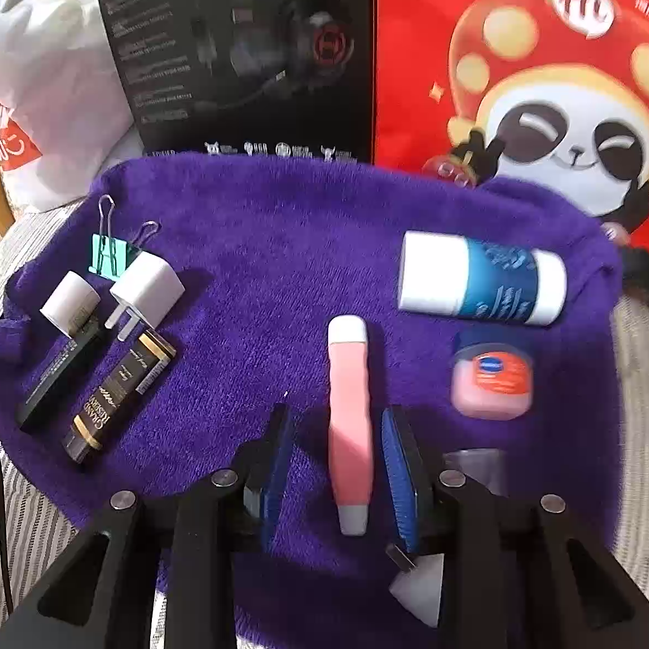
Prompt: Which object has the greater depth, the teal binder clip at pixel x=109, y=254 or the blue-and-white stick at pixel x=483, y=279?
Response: Looks like the teal binder clip.

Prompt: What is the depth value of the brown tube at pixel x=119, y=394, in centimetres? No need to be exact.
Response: I'd say 13 centimetres.

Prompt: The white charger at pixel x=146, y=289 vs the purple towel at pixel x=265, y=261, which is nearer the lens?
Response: Closer: the white charger

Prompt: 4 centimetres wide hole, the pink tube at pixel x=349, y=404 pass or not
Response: Yes.

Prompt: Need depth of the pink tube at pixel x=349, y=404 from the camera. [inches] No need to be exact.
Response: Around 5 inches.

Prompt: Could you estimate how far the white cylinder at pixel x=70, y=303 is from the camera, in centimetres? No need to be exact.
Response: Estimated at 15 centimetres.

